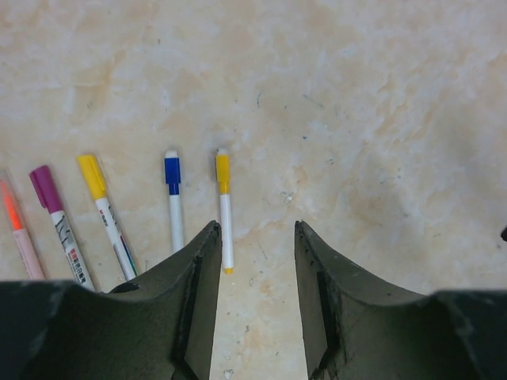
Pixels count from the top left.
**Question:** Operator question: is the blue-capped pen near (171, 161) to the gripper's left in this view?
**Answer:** yes

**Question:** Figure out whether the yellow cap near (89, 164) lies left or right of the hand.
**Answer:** left

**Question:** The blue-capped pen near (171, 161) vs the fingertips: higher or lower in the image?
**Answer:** higher

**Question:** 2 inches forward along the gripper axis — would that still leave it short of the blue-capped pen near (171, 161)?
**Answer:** yes

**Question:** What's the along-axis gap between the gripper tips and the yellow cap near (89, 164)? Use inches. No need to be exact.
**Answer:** 4 inches

